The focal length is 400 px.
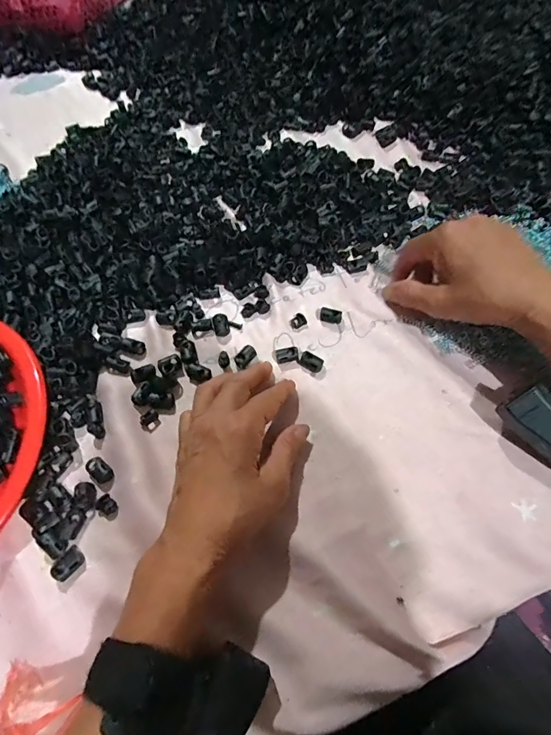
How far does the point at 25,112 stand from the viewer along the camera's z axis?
0.55m

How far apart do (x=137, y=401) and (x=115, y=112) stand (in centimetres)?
42.5

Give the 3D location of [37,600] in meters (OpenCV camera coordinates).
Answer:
(-0.161, 0.158, 0.273)

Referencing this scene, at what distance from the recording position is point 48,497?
30.2 centimetres

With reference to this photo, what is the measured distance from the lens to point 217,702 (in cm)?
21.0

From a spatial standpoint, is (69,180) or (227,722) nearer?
(227,722)

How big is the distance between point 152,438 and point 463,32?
2.241 ft

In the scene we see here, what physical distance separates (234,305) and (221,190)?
153 mm

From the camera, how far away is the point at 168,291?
379 millimetres

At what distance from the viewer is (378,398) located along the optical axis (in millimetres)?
331

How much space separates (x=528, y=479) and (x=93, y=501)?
325 mm

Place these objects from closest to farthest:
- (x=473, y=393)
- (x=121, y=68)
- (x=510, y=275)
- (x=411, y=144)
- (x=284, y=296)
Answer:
(x=510, y=275) → (x=473, y=393) → (x=284, y=296) → (x=411, y=144) → (x=121, y=68)

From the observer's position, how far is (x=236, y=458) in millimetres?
253

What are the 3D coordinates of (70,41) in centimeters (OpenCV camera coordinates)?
(-31.0, -49.4, 61.0)

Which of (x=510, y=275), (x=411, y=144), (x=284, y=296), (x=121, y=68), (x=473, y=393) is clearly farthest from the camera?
(x=121, y=68)

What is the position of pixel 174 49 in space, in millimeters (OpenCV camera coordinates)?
(-141, -442, 559)

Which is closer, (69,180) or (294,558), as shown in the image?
(294,558)

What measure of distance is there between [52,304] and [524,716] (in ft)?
1.59

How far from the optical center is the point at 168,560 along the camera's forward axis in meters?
0.22

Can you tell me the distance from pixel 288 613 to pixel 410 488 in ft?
0.40

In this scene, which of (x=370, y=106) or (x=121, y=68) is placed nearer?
(x=370, y=106)

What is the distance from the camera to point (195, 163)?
0.47m

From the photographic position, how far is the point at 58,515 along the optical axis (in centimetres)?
29.5
